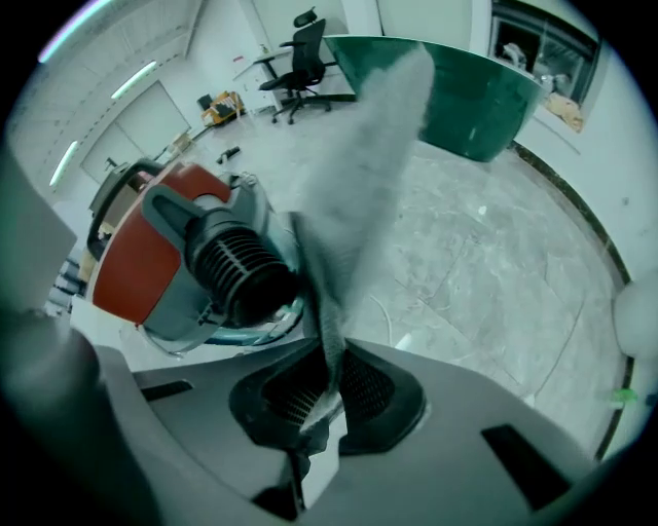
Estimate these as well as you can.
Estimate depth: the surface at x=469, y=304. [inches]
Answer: approx. 14.2 in
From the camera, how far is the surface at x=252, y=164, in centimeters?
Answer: approx. 95.1 cm
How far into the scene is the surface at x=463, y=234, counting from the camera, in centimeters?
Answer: approx. 44.4 cm
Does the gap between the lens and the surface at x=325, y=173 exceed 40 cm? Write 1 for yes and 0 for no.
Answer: 1
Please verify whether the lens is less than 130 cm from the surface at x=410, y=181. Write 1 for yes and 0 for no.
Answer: 1
